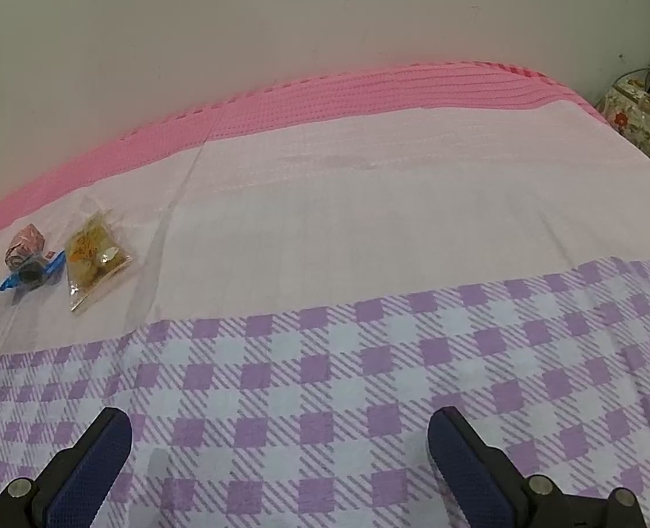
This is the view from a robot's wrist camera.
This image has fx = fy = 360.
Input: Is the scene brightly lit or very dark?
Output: It is fairly well lit, with soft, even light and no deep darkness.
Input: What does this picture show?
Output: Two dark gripper fingers reach over a purple-and-white checked cloth, with a few small wrapped items on a white and pink cloth beyond it and a plain pale wall behind.
Input: I'd like the distance from the camera to the candy near (x=32, y=274). Give it in mm. Leave out the unit.
Output: 216
Input: What's the z-distance of the golden bag near (x=95, y=256) from the camera? Give it in mm. Leave out the unit.
Output: 205
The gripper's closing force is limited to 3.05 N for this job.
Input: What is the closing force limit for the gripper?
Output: 3.05 N
Input: Tell me the distance between the camera and the spot at pixel (x=574, y=399). Give it in mm. Leave out the unit.
Output: 112
